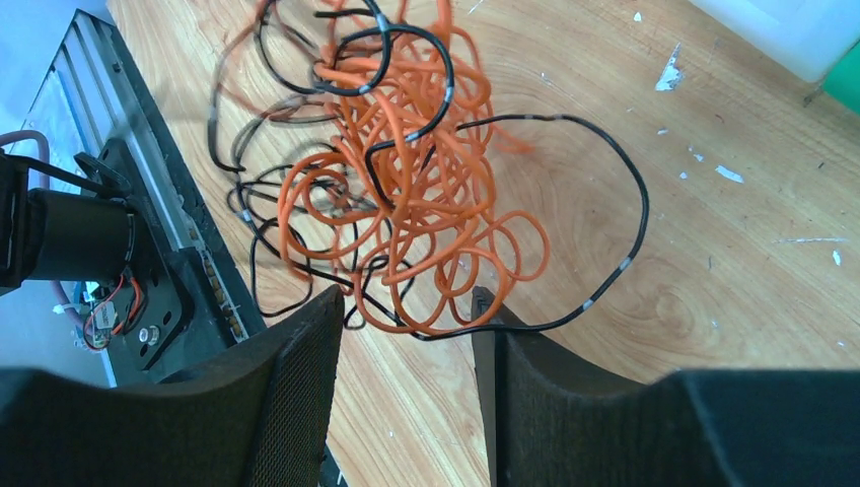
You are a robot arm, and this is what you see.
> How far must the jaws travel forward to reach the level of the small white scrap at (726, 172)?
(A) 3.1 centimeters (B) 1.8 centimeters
A
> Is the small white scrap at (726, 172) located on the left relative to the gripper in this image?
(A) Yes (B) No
B
